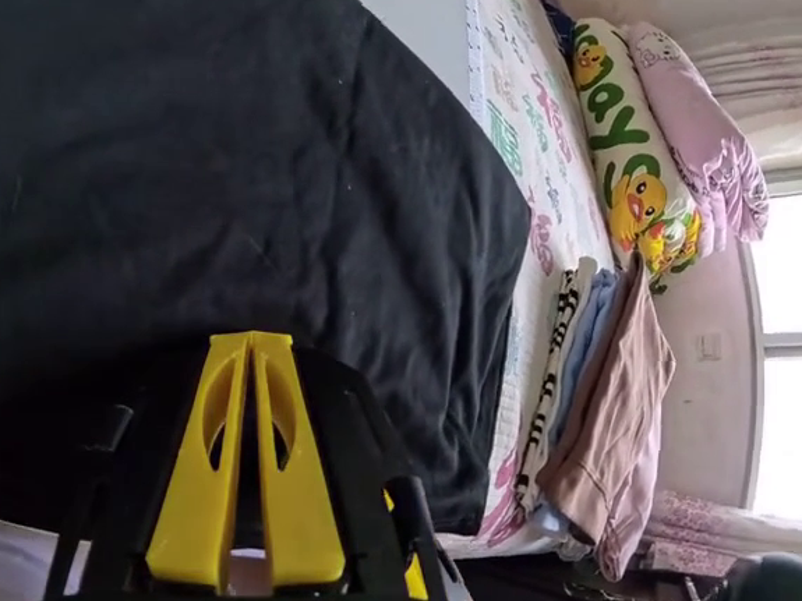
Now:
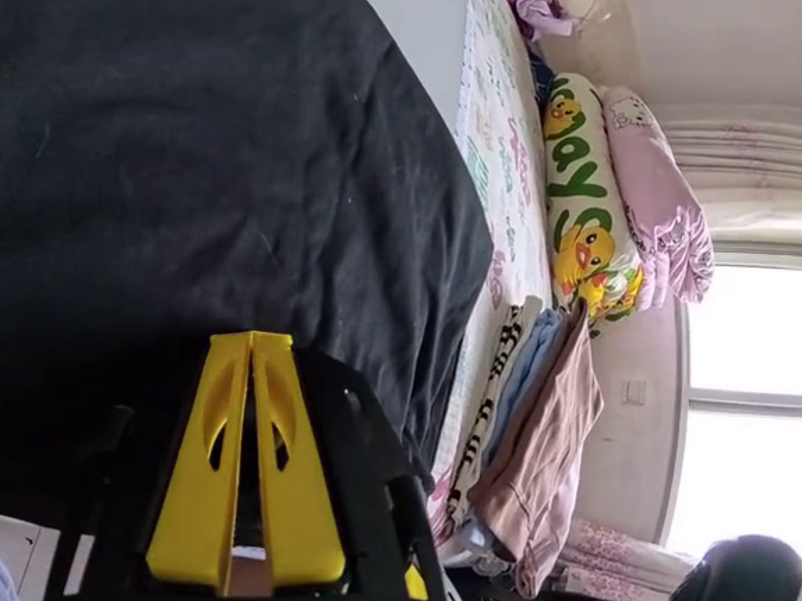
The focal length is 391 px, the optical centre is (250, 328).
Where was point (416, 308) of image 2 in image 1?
[445, 288]
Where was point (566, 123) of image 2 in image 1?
[595, 70]
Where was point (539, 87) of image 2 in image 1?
[560, 37]
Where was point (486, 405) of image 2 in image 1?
[548, 380]
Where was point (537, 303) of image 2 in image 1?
[592, 264]
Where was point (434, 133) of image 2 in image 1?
[438, 102]
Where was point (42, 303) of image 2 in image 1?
[34, 334]
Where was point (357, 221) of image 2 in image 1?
[362, 207]
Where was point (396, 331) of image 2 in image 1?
[424, 314]
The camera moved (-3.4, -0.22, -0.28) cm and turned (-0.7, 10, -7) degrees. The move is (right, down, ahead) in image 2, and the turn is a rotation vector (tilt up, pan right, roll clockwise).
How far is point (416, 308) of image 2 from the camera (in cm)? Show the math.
In image 1: (445, 288)
Lens distortion: too large to triangulate
Depth by eye ≈ 30.7 cm
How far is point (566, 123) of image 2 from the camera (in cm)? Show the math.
In image 1: (595, 70)
Lens distortion: too large to triangulate
Depth by eye ≈ 107.5 cm
